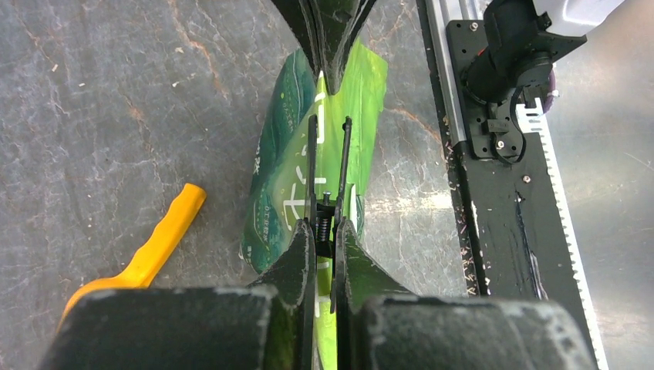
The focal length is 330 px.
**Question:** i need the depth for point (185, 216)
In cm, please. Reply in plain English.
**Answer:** Close to 34.5 cm.

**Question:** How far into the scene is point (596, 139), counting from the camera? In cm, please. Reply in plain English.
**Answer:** The depth is 44.7 cm.

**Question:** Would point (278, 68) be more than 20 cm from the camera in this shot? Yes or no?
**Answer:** Yes

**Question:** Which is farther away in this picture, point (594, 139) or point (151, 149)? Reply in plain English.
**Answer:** Point (594, 139) is the farther one.

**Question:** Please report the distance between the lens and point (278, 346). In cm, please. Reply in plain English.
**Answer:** I'd estimate 3.8 cm.

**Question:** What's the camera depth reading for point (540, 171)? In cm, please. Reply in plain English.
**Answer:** Approximately 42.4 cm.

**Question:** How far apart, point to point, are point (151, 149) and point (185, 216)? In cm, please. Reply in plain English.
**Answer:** They're about 9.9 cm apart.

